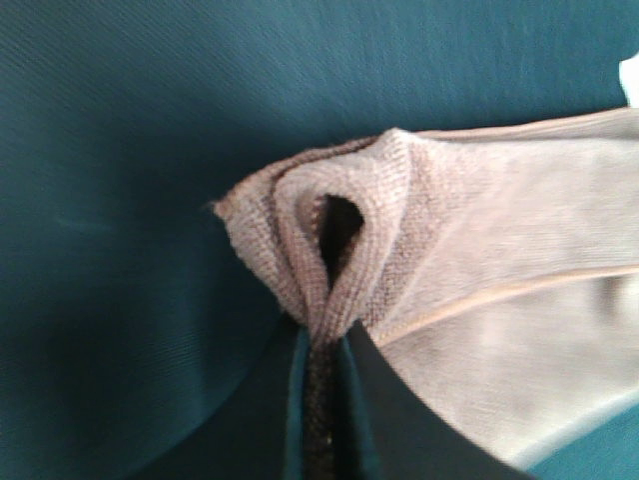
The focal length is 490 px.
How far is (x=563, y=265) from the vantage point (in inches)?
8.52

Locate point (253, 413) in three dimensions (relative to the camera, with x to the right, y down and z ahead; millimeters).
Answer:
(-10, 29, 75)

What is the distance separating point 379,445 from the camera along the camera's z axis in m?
0.07

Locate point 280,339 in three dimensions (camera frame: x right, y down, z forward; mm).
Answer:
(-8, 25, 100)

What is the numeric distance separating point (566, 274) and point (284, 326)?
6.32 inches

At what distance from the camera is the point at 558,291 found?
0.22m

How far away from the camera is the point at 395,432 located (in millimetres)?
70

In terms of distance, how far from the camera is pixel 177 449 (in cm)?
6.5

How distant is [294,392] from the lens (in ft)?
0.27

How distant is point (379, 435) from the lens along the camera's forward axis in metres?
0.07

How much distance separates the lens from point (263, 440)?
67 mm

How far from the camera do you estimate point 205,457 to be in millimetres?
63

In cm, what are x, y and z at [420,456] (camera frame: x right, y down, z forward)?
(1.3, 3.0, 6.3)

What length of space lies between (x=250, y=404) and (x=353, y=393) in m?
0.02
